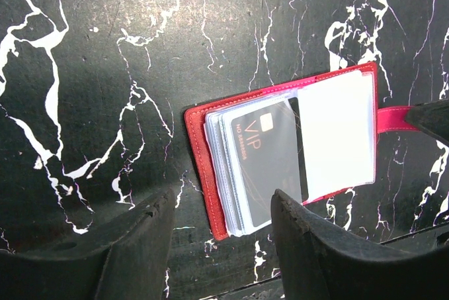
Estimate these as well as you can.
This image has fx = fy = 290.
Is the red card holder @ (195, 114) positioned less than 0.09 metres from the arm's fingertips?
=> yes
